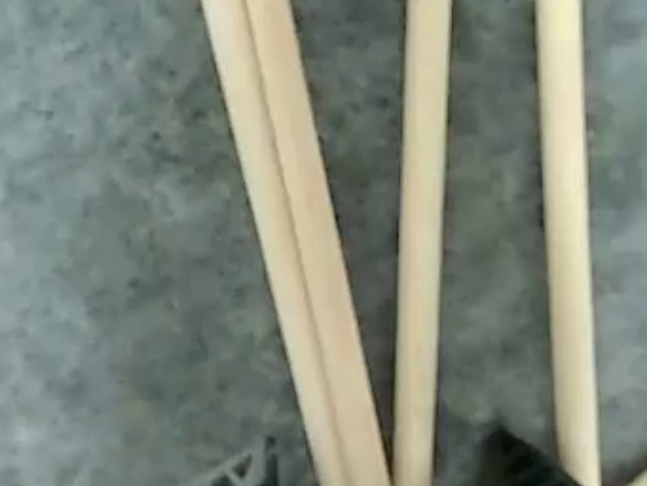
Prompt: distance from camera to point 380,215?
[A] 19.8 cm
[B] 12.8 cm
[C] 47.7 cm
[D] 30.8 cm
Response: [B] 12.8 cm

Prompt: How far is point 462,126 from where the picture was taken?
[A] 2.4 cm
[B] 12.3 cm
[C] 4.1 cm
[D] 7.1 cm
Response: [B] 12.3 cm

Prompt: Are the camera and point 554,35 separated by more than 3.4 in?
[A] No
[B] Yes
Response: [B] Yes

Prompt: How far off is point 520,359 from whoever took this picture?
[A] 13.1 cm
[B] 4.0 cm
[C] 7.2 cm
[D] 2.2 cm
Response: [A] 13.1 cm

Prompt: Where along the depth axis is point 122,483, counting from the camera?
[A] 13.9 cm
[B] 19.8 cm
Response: [A] 13.9 cm

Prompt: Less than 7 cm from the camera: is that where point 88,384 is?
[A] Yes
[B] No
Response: [B] No

